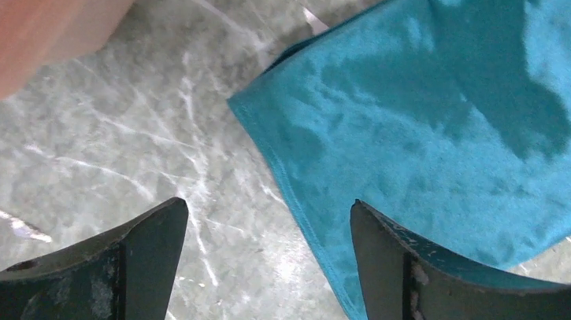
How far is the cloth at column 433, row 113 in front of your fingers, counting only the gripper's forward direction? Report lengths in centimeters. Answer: 9.6 centimeters
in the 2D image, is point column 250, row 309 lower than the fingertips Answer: yes
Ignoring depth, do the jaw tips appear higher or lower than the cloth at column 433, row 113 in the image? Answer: lower
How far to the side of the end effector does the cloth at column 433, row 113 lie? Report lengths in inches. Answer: right 4.4 inches
